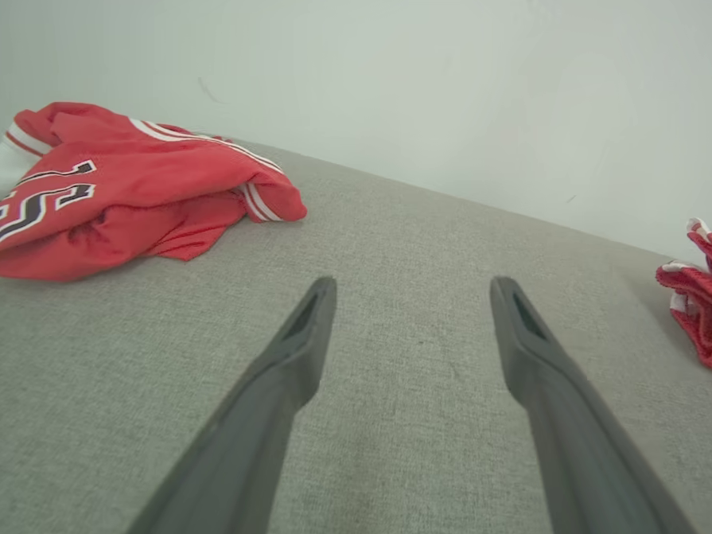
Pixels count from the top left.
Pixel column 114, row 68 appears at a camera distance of 0.56 m.
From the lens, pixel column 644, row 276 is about 0.37 m away.
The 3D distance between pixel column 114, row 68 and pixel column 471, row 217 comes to 0.53 m.
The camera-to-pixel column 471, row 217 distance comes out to 0.39 m.
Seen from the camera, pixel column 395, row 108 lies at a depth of 0.54 m.
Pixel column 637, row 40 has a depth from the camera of 0.46 m.
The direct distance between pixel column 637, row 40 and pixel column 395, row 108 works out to 0.34 m.
